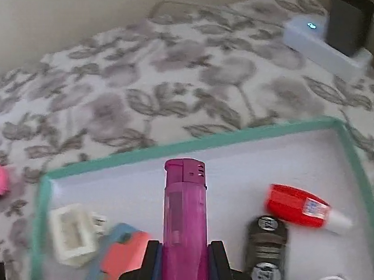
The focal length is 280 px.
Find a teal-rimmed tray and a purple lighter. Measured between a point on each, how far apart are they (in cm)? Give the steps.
Teal-rimmed tray: at (360, 175), depth ~ 20.1 cm
Purple lighter: at (184, 242), depth ~ 12.2 cm
Gap across the image ~ 15.2 cm
Depth gap = 20.1 - 12.2 = 7.9 cm
Total distance = sqrt(gap across the image**2 + depth gap**2) = sqrt(15.2**2 + 7.9**2) = 17.1 cm
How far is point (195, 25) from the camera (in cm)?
38.4
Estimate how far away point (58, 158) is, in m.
0.304
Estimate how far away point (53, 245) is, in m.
0.253
